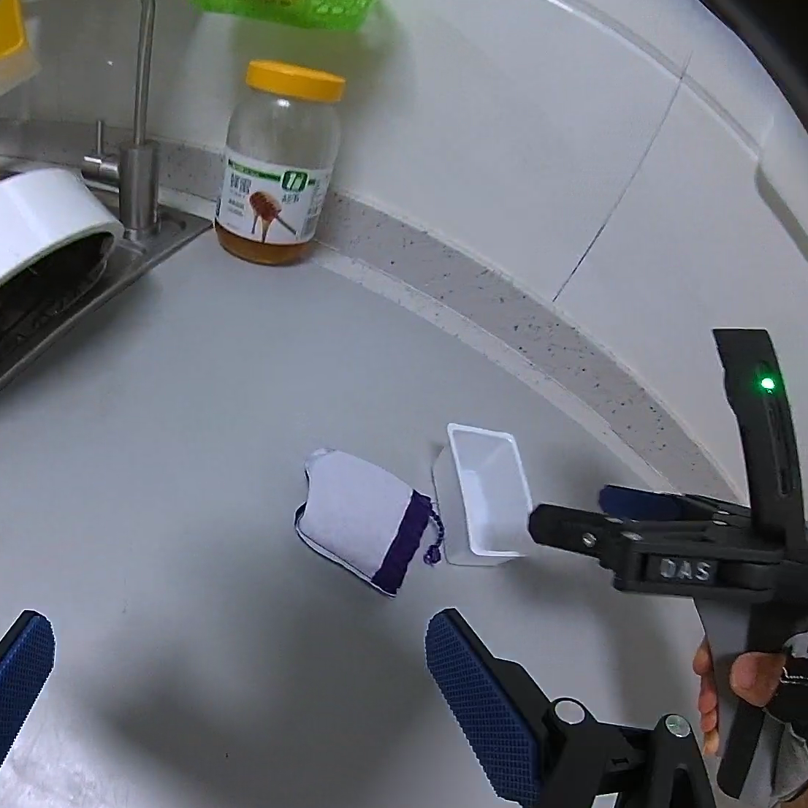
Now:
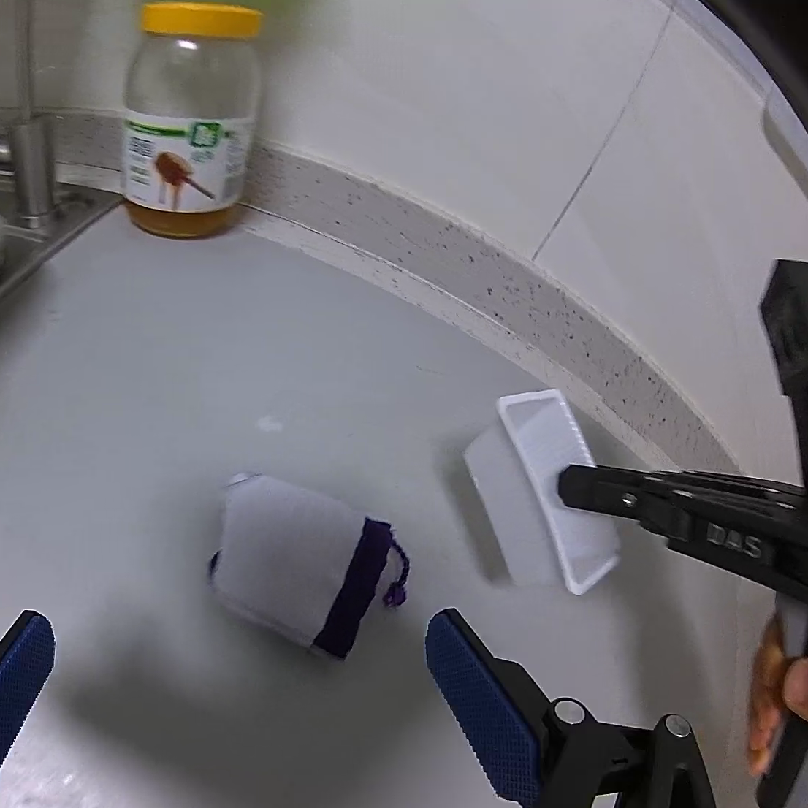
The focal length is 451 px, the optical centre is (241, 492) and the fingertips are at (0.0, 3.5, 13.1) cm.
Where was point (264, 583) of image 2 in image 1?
[337, 528]
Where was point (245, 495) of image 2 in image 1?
[325, 463]
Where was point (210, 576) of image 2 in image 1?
[296, 521]
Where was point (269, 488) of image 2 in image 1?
[343, 459]
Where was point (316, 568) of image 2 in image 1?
[376, 522]
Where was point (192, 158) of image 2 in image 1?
[282, 199]
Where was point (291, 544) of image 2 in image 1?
[358, 502]
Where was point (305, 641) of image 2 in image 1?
[365, 577]
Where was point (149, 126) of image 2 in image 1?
[248, 168]
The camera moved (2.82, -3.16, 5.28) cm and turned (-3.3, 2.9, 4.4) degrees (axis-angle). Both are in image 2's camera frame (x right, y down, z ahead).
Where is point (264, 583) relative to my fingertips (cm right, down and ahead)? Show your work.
Match in image 1: (337, 528)
Lens distortion: small
Without the rotation = (337, 528) rotated by (3.3, -2.9, -4.4) degrees = (315, 495)
Shift in y = 495 - 583 = -88 px
Pixels from centre = 495 - 492 = 3 px
Depth = (focal length * move down - pixels from centre * move ahead) / shift = (451 * (-3.16) - 3 * 5.28) / (-88) = (-1425.16 - 15.84) / (-88) = -1441 / (-88) = 16.4 cm
Right of the camera = (x - centre x) * depth / focal length = (264 - 241) * 16.4 / 451 = 0.8 cm
Down from the camera = (y - centre y) * depth / focal length = (583 - 492) * 16.4 / 451 = 3.3 cm
From the fingertips = (right, down, depth) - fingertips = (0.8, 3.3, 16.4) - (0.0, 3.5, 13.1) = (0.8, -0.2, 3.3) cm
Between the fingers? no
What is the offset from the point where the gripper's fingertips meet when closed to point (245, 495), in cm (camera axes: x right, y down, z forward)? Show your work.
Match in image 1: (325, 463)
Lens distortion: small
Without the rotation = (325, 463) rotated by (3.3, -2.9, -4.4) degrees = (299, 432)
Shift in y = 432 - 495 = -63 px
Pixels from centre = 432 - 492 = -60 px
Depth = (focal length * move down - pixels from centre * move ahead) / shift = (451 * (-3.16) - (-60) * 5.28) / (-63) = (-1425.16 - (-316.8)) / (-63) = -1108.36 / (-63) = 17.6 cm
Right of the camera = (x - centre x) * depth / focal length = (245 - 241) * 17.6 / 451 = 0.2 cm
Down from the camera = (y - centre y) * depth / focal length = (495 - 492) * 17.6 / 451 = 0.1 cm
From the fingertips = (right, down, depth) - fingertips = (0.2, 0.1, 17.6) - (0.0, 3.5, 13.1) = (0.2, -3.4, 4.5) cm
Between the fingers? no
